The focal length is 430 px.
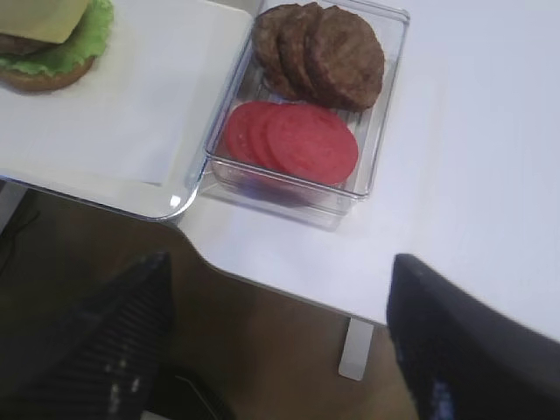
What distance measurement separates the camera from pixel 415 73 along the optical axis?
0.423m

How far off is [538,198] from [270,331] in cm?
75.7

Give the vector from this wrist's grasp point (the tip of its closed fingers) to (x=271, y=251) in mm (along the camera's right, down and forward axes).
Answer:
(-8, 19, 223)

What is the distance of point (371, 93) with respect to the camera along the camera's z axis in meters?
0.383

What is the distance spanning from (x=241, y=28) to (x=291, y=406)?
0.831 metres

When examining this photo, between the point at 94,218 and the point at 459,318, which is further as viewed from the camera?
the point at 94,218

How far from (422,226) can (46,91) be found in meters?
0.349

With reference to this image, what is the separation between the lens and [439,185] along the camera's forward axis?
37.9 cm

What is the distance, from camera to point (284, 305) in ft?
3.426

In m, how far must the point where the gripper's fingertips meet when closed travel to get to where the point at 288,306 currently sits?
0.954

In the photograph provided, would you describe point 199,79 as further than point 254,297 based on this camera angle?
No

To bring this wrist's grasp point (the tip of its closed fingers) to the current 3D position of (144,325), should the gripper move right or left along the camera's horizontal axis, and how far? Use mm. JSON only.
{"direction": "left", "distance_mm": 32}

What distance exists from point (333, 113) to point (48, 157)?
0.245 m

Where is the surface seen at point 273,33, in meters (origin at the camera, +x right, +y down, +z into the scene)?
(-0.008, -0.136, 0.358)

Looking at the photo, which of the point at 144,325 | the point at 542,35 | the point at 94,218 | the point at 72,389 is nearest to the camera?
the point at 72,389

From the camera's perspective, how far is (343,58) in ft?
1.215

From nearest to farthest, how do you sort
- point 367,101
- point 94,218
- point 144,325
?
point 144,325, point 367,101, point 94,218

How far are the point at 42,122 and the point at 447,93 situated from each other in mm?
372

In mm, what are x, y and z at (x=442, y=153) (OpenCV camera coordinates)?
(146, -40, 392)

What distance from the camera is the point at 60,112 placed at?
376mm

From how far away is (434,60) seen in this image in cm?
43.1

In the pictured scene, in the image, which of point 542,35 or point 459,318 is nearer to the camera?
point 459,318

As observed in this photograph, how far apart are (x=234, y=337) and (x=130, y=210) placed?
29.88 inches

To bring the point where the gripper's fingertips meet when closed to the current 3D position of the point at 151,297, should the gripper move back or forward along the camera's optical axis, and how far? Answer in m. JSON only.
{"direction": "back", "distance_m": 0.019}

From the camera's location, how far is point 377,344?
1021 millimetres

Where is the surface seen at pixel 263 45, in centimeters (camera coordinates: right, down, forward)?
(-1.6, -12.5, 35.5)

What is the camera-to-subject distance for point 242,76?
14.42 inches
